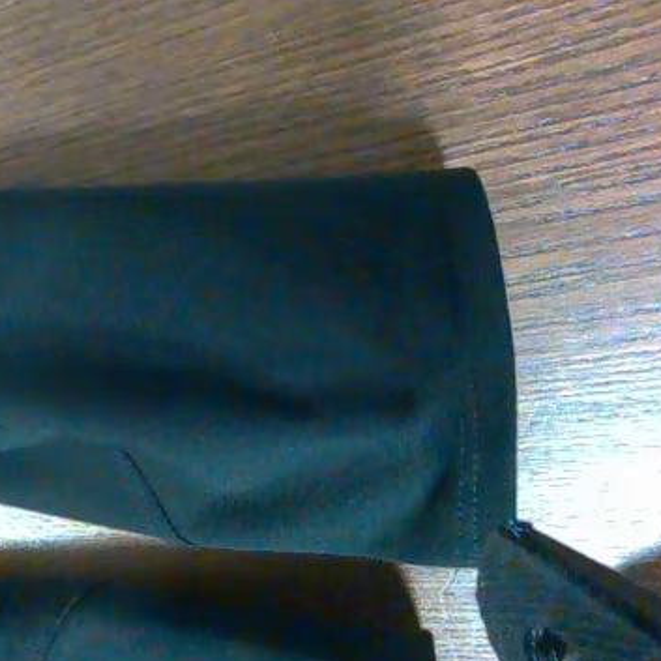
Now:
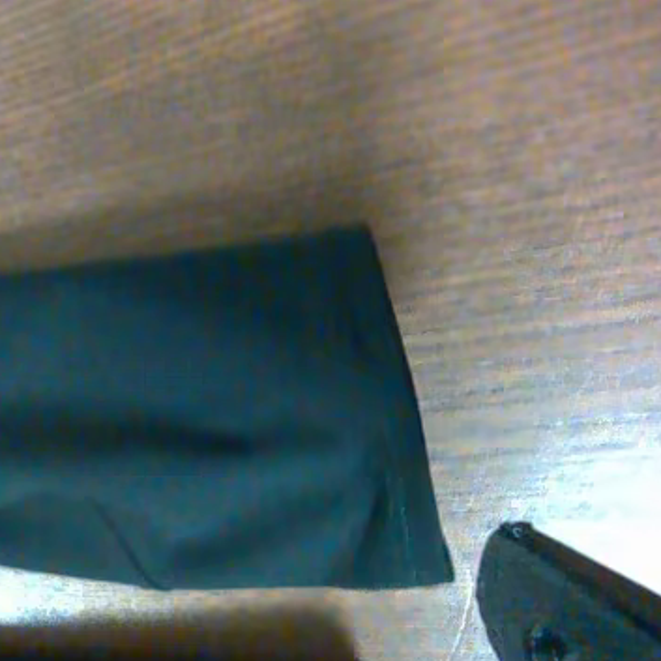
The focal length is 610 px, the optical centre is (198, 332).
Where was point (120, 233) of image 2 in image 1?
[92, 132]
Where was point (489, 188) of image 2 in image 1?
[499, 55]
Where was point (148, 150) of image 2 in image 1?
[118, 35]
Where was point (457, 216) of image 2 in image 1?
[463, 90]
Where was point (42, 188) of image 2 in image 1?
[4, 86]
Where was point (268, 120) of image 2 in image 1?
out of view
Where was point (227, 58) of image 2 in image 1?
out of view
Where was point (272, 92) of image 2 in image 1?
out of view
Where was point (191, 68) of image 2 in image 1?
out of view
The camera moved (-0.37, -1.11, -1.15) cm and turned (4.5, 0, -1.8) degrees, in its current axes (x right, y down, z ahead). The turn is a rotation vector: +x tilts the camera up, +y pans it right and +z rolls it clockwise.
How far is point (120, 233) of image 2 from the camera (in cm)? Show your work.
In image 1: (92, 132)
Lens distortion: small
Corrected for the turn = (92, 132) rotated by (-4.5, 0, 1.8) degrees = (100, 181)
Parallax in y = 181 - 233 = -52 px
Pixels from centre = 181 - 332 = -151 px
Depth = (focal length * move down - pixels from centre * move ahead) / parallax = (610 * (-1.11) - (-151) * (-1.15)) / (-52) = (-677.1 - 173.65) / (-52) = -850.75 / (-52) = 16.4 cm
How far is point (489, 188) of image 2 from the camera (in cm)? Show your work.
In image 1: (499, 55)
Lens distortion: small
Corrected for the turn = (499, 55) rotated by (-4.5, 0, 1.8) degrees = (497, 120)
Parallax in y = 120 - 188 = -68 px
Pixels from centre = 120 - 332 = -212 px
Depth = (focal length * move down - pixels from centre * move ahead) / parallax = (610 * (-1.11) - (-212) * (-1.15)) / (-68) = (-677.1 - 243.8) / (-68) = -920.9 / (-68) = 13.5 cm
